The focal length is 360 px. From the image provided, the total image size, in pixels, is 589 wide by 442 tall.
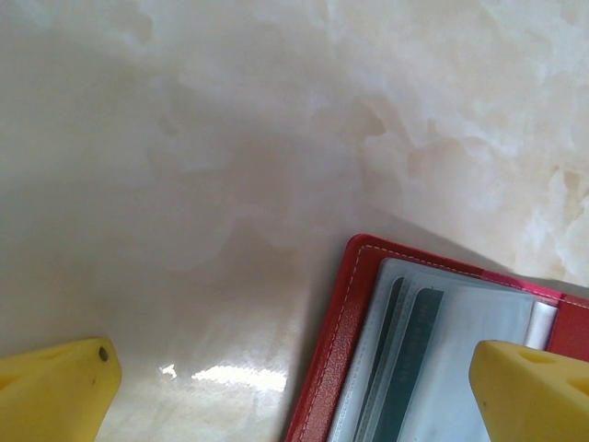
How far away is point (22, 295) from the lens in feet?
0.278

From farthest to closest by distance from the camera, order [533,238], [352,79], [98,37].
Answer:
1. [533,238]
2. [352,79]
3. [98,37]

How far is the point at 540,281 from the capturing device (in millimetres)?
146

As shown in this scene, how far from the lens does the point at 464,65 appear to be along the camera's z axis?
0.388 ft

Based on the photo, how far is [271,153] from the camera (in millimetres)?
101

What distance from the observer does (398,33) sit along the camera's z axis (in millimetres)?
108

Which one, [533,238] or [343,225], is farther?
[533,238]

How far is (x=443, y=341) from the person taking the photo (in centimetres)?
11.1

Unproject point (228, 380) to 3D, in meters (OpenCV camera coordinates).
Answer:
(-0.018, 0.046, 0.106)

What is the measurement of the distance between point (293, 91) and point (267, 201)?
3.1 cm

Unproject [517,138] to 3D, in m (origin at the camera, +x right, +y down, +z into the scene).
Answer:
(0.084, -0.031, 0.131)

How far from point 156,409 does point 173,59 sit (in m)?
0.093

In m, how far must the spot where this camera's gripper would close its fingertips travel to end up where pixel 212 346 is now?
0.024

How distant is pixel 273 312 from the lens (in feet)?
0.353

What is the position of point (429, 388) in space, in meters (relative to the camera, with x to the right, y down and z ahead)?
(0.044, 0.051, 0.113)

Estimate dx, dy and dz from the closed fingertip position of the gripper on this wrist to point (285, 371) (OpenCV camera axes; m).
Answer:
(-0.002, 0.011, 0.018)

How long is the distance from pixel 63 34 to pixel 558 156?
16.7cm

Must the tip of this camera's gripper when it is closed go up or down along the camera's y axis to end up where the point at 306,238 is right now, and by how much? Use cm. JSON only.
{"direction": "up", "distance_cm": 3.0}

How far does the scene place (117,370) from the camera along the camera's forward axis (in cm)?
9.6

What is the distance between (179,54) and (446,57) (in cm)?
8.3

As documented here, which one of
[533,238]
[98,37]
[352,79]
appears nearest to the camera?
[98,37]

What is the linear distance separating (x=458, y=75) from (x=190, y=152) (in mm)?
90

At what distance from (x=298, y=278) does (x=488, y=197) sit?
0.252ft

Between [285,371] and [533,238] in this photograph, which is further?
[533,238]

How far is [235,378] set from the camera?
0.106 m

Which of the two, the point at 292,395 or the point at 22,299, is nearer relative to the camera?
the point at 22,299

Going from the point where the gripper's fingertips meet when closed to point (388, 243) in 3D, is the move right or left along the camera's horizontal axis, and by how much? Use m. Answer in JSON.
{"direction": "right", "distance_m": 0.031}
